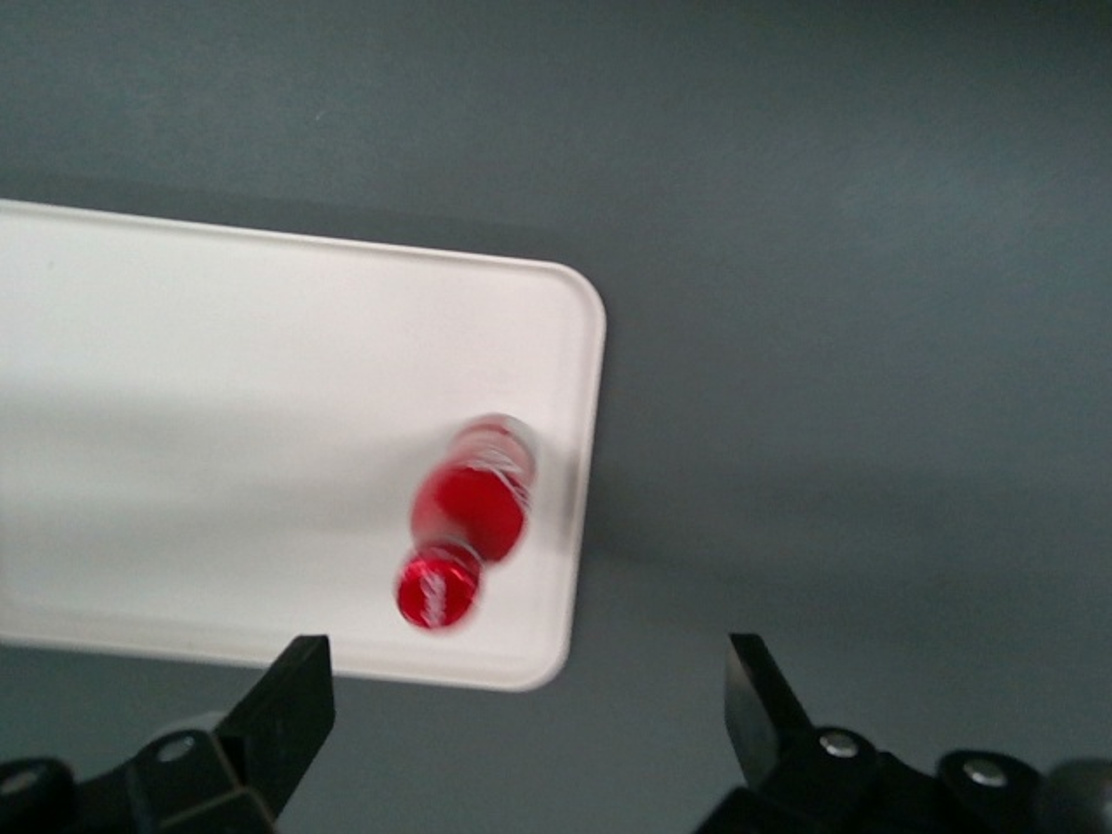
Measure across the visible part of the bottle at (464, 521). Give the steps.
Actual size ≈ 4.9 cm
Endpoints: (419, 489), (508, 552)
Size in pixels = √((508 − 419)² + (552 − 489)²) = 109 px
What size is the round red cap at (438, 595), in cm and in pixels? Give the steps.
Actual size ≈ 3.1 cm
Endpoints: (438, 542), (438, 628)
Size in pixels = 628 − 542 = 86 px
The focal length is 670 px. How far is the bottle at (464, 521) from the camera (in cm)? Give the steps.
Distance from the camera = focal length × actual size ÷ size in pixels = 670 × 4.9 ÷ 109 = 30.1 cm
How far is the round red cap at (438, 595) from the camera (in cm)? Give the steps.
Distance from the camera = focal length × actual size ÷ size in pixels = 670 × 3.1 ÷ 86 = 24.2 cm
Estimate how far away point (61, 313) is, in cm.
38.3
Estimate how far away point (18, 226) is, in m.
0.372
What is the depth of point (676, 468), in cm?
41.0
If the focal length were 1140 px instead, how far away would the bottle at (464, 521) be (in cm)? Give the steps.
Distance from the camera = focal length × actual size ÷ size in pixels = 1140 × 4.9 ÷ 109 = 51.2 cm
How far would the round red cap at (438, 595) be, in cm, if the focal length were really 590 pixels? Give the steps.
Distance from the camera = focal length × actual size ÷ size in pixels = 590 × 3.1 ÷ 86 = 21.3 cm
